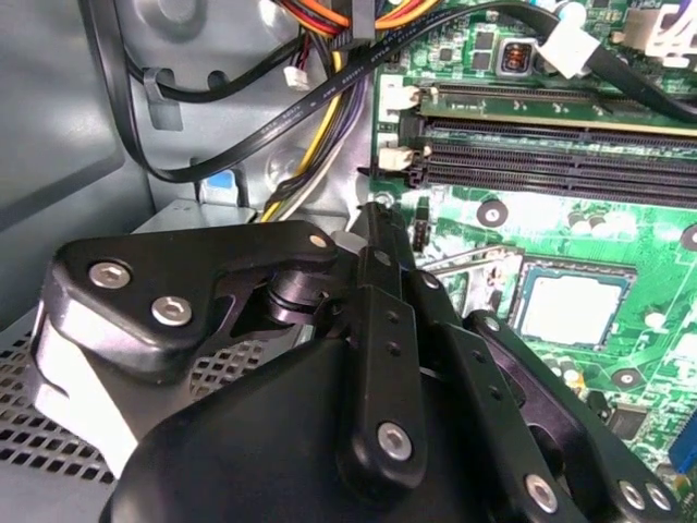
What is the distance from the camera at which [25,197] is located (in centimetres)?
14.3

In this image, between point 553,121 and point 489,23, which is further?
point 489,23

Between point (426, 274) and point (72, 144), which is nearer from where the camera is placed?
point (426, 274)

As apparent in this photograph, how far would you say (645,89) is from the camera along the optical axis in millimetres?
115

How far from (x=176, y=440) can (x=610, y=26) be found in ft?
0.525

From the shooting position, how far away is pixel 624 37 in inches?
5.06

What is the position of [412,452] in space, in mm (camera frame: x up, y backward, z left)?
(-28, -62, -9)

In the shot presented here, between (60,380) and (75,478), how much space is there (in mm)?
31

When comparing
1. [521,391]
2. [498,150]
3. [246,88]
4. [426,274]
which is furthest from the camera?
[246,88]

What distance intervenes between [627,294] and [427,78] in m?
0.120

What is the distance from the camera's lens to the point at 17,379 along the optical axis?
11.1 centimetres

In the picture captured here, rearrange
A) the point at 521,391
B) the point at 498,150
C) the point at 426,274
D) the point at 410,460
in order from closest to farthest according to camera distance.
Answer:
1. the point at 410,460
2. the point at 521,391
3. the point at 426,274
4. the point at 498,150

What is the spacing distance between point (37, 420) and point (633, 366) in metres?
0.225

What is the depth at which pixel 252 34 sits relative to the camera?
0.163 m

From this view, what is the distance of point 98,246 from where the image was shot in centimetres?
7.5

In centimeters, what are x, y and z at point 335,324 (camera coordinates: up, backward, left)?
(-1.6, -10.6, 0.3)

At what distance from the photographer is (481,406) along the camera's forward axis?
0.256ft

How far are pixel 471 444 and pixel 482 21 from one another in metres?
0.128

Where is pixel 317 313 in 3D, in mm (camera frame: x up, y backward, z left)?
(-14, -114, 8)

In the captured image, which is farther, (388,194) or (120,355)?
(388,194)

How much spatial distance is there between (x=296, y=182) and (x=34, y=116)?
0.089 meters

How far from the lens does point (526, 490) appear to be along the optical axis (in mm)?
63

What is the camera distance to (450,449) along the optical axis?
2.95 inches
